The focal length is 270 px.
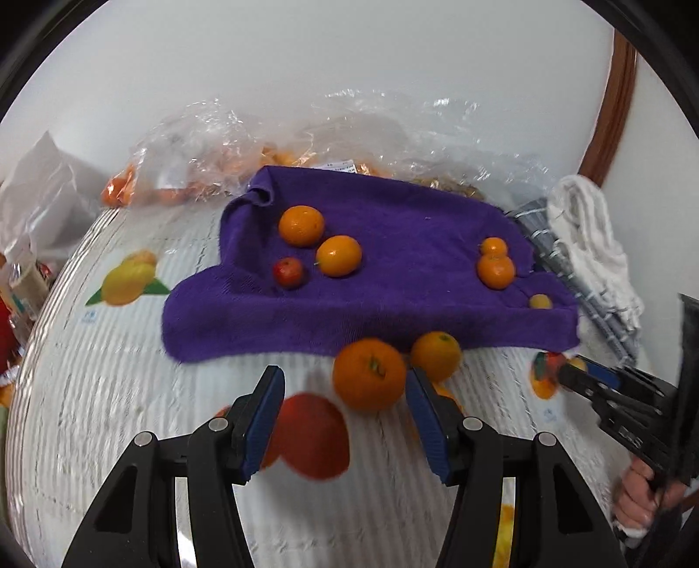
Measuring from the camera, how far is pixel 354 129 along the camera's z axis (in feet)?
1.014

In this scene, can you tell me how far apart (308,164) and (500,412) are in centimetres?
32.1

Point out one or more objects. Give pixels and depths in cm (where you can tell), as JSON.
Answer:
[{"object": "tablecloth", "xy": [109, 393]}, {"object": "small red fruit", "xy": [288, 272], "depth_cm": 18.5}, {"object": "orange", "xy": [369, 375], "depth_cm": 13.2}, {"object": "small yellow fruit", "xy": [541, 302], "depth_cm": 22.2}, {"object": "purple towel", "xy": [385, 280], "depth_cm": 22.0}]

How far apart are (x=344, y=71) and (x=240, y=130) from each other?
179 millimetres

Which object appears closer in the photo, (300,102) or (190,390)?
(190,390)

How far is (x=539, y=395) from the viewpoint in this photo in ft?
0.572

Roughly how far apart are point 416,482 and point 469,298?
0.168m

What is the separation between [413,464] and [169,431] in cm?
14.1

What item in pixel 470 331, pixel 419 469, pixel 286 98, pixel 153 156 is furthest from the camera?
pixel 286 98

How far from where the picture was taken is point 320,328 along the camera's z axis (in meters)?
0.155

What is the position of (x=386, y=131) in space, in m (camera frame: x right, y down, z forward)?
(0.060, -0.244, 0.323)

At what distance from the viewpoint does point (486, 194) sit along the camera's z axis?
0.372 metres

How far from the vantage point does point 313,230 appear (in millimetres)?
217

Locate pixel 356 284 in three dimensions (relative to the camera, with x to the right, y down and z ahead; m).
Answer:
(0.009, -0.014, 0.210)

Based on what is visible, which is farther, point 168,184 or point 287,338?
point 168,184

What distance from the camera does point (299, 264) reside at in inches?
7.57

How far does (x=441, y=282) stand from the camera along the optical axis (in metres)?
0.236

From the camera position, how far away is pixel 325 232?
9.94 inches
